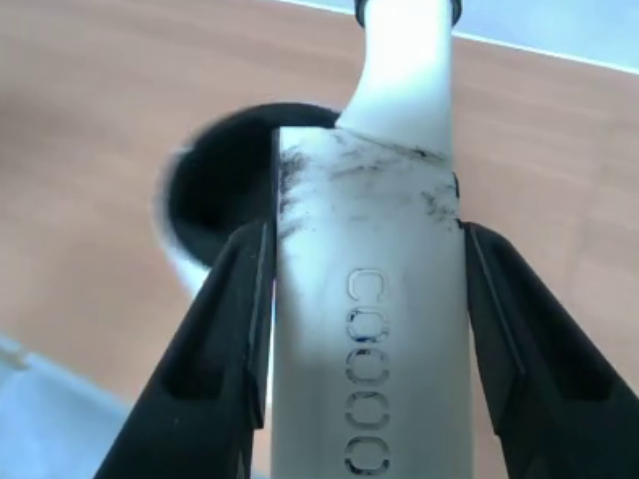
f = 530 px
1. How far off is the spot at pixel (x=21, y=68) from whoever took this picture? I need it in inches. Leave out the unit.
33.8
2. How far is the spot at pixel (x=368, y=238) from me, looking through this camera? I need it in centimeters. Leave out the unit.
12.6
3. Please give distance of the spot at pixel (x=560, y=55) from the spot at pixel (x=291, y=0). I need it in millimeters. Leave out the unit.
388
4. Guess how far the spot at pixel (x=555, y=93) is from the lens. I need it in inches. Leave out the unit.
26.1
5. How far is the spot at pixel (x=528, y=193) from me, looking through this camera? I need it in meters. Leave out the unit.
0.584
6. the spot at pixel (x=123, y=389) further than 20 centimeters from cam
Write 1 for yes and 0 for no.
1
